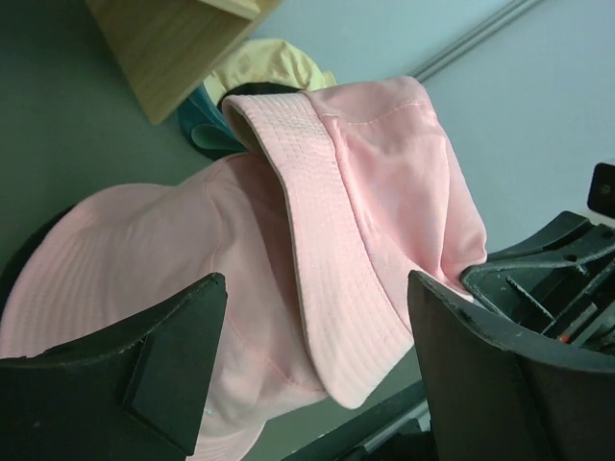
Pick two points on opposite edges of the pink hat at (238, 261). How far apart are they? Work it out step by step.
Physical size ≈ 16.0 cm
Endpoints: (183, 183), (340, 404)
Apparent size = √((340 − 183)² + (404 − 183)²) = 271 px
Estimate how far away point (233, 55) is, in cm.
61.0
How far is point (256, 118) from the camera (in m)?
0.190
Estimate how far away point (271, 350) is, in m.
0.195
